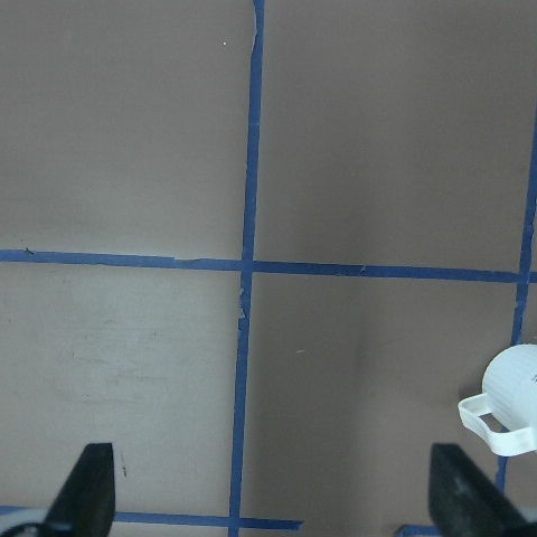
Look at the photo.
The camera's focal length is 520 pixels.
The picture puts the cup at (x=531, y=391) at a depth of 0.39 m.
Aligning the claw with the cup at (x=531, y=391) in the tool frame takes 0.21 m to the right and 0.06 m down.
